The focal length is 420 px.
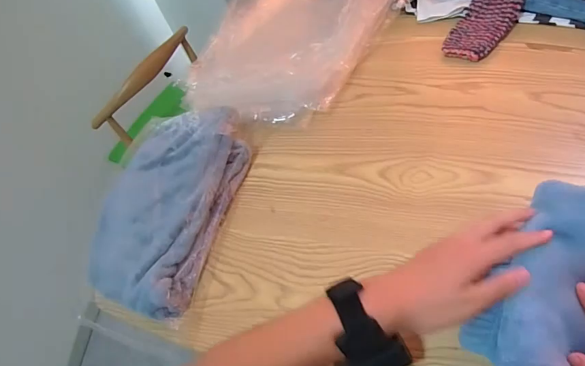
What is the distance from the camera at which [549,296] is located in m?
0.293

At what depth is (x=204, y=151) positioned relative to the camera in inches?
22.98

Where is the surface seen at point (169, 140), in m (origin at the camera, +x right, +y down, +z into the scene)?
(-0.191, -0.067, 0.621)

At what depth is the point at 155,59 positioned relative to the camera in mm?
1202

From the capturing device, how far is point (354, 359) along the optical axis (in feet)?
1.050

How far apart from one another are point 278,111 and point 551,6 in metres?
0.511

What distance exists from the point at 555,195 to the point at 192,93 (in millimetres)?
615

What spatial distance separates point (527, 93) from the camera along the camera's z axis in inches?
20.25

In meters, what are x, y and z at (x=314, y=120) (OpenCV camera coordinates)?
(0.031, -0.093, 0.633)

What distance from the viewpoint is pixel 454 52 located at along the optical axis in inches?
23.99

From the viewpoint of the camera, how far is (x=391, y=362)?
1.097ft

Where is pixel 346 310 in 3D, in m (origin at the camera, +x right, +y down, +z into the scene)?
(0.039, 0.096, 0.309)

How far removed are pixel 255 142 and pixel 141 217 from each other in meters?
0.214

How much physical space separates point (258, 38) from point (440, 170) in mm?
440

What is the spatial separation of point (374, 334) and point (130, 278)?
0.356 metres

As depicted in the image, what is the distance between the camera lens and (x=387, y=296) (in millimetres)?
309

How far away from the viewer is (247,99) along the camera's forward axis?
65.3cm
